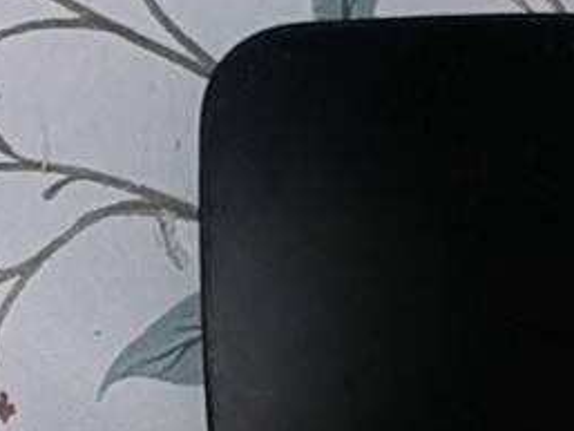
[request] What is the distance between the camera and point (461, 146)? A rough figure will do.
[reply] 3 inches.
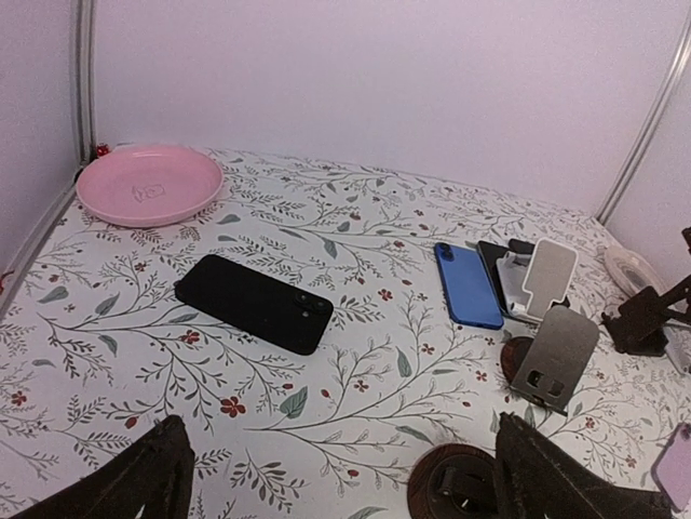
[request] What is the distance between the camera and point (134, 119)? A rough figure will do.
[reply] 21 inches.
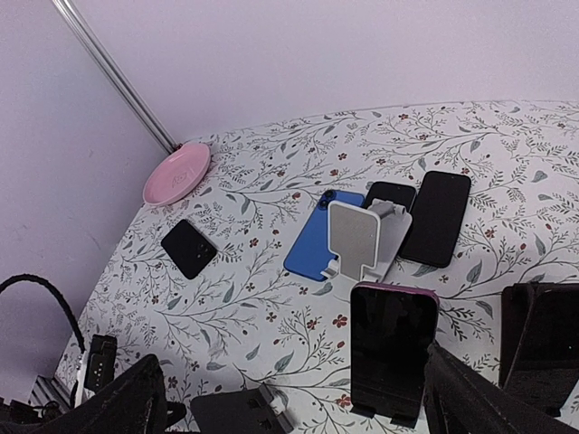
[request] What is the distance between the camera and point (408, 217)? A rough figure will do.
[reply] 15 inches.
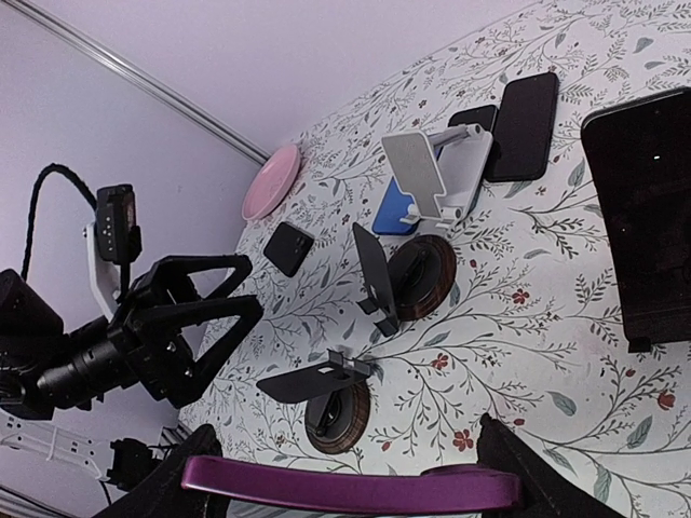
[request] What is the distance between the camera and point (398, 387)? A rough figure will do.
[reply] 13 inches.
